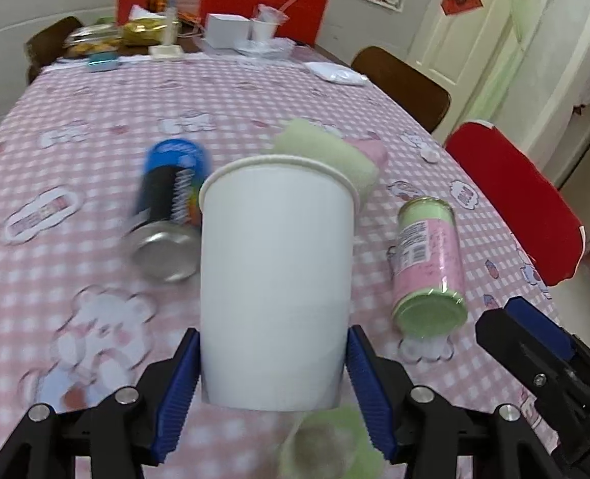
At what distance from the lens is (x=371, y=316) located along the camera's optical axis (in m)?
0.267

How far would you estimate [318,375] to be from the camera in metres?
0.097

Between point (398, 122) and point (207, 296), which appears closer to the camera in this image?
point (207, 296)

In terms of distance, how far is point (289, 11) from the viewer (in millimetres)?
834

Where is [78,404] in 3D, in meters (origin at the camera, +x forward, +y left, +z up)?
(0.148, 0.141, -0.108)

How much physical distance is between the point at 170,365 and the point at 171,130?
363 millimetres

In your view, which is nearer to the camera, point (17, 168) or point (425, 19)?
point (17, 168)

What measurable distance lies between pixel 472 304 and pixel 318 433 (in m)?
0.237

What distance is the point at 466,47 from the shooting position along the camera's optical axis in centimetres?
167.3

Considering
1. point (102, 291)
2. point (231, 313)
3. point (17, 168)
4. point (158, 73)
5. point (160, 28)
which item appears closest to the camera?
point (231, 313)

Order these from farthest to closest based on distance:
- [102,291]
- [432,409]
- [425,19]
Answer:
[425,19] > [102,291] > [432,409]

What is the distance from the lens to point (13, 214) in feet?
0.723

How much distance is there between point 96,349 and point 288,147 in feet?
0.792

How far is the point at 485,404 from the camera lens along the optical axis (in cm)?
23.1

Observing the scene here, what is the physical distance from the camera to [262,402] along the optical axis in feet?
0.286

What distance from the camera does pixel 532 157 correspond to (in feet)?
5.351

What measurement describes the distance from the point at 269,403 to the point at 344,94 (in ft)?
2.211

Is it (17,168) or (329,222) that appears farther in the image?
(17,168)

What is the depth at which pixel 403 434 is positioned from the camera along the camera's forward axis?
6.4 cm

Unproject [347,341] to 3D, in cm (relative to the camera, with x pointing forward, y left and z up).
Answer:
(11.3, -2.0, -3.8)

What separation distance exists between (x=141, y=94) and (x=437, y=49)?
224.4 centimetres

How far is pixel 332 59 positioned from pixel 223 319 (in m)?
0.974

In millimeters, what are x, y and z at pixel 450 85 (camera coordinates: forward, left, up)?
(1905, -1152, 1136)
